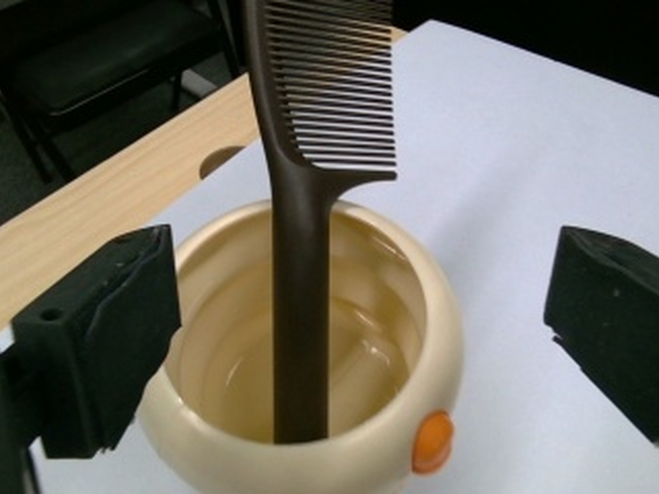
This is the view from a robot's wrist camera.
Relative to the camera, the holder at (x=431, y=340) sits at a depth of 126 mm.
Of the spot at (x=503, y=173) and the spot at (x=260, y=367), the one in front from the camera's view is the spot at (x=260, y=367).
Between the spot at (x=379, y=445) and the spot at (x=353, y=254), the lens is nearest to the spot at (x=379, y=445).
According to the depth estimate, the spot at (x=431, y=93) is 358 mm from the camera.
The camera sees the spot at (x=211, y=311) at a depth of 173 mm.
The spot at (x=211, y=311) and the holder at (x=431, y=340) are 88 mm apart.
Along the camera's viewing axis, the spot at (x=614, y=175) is 299 mm out.
